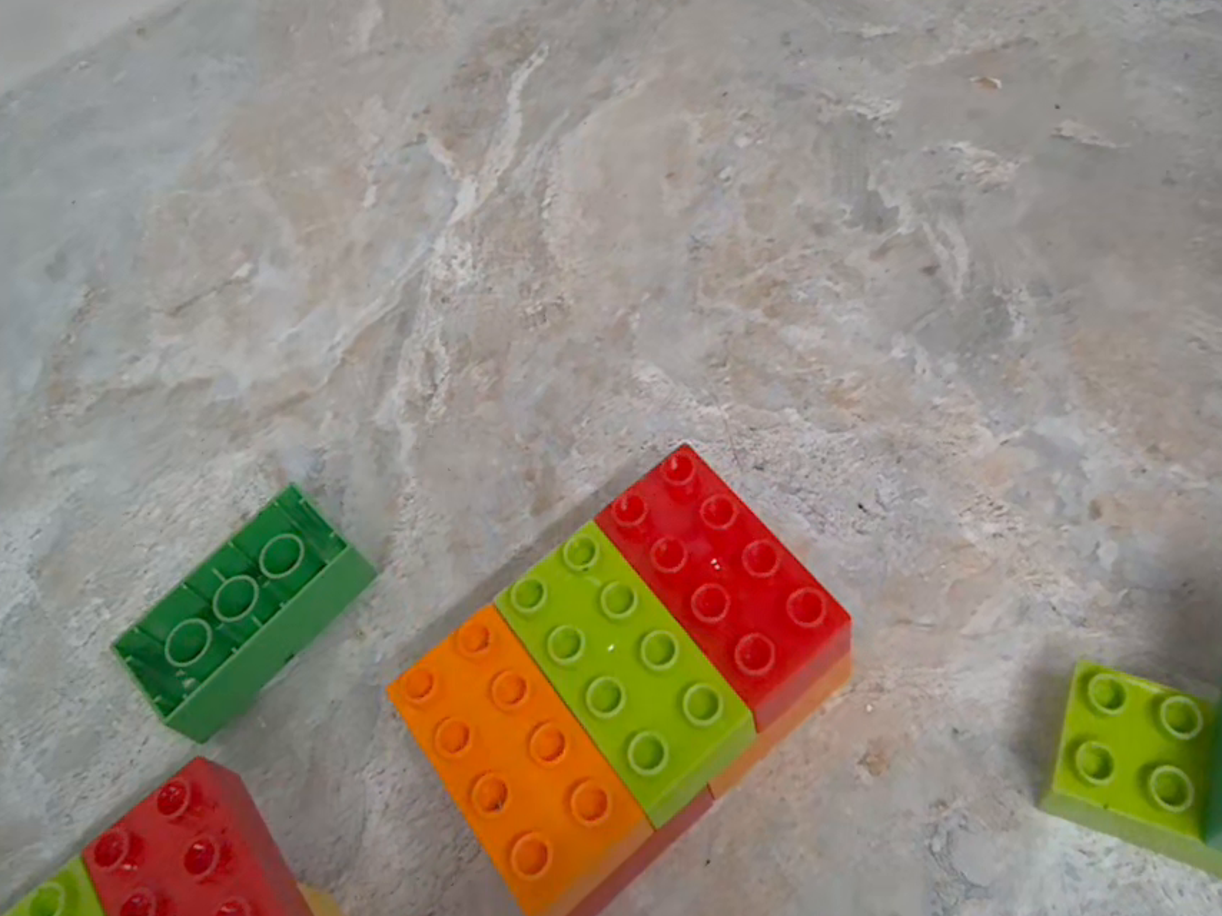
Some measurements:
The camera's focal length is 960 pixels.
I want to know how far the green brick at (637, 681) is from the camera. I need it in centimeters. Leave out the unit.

22.0

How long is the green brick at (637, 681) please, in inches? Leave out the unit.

2.5

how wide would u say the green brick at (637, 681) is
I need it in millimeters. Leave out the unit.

30

